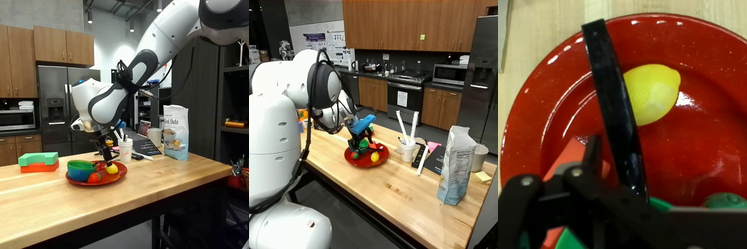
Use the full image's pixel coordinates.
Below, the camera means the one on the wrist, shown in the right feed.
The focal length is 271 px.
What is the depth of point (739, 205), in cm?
18.4
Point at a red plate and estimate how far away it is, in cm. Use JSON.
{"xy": [723, 46], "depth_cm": 20.6}
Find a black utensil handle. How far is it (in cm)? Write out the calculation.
Pixel: (616, 109)
Edges: (601, 114), (632, 107)
Size in the image = √((632 - 601)² + (114 - 107)²) = 32 px
Actual size ≈ 2.0 cm
Distance from the camera = focal length × actual size / size in the image = 271 × 2.0 / 32 = 16.9 cm
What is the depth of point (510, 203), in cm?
9.2
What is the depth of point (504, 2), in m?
0.266
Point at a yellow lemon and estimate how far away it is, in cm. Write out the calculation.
Pixel: (655, 94)
Edges: (648, 64), (663, 116)
Size in the image = √((663 - 648)² + (116 - 64)²) = 54 px
Actual size ≈ 4.3 cm
Distance from the camera = focal length × actual size / size in the image = 271 × 4.3 / 54 = 21.6 cm
